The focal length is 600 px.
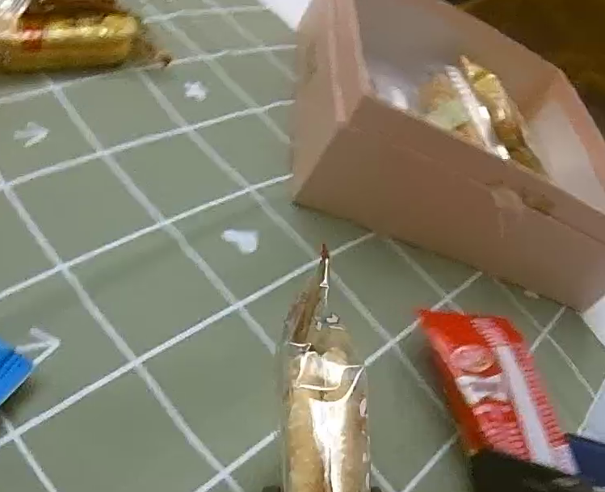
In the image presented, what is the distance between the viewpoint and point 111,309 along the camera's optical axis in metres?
0.209

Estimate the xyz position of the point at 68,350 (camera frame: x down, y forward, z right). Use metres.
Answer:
(0.033, 0.191, -0.079)

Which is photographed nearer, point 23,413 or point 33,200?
point 23,413

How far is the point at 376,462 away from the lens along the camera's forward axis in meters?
0.214

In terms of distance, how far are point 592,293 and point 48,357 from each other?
296mm

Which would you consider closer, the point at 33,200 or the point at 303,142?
the point at 33,200

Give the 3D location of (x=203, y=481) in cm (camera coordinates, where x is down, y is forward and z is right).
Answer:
(7.5, 18.1, -3.2)

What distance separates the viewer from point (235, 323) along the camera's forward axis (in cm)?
22.8

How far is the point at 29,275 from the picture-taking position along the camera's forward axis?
0.203m

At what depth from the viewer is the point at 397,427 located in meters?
0.229

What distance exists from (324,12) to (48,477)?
0.982 feet

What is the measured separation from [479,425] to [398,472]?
0.118 ft

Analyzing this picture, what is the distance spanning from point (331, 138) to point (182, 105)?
0.089m

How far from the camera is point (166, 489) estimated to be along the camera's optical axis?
0.571 ft

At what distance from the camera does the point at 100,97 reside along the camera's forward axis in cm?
28.3

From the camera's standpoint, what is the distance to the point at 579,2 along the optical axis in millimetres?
729

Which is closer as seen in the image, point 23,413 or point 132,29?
point 23,413

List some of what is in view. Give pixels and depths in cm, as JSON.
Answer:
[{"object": "cracker", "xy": [323, 463], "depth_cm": 12.2}]
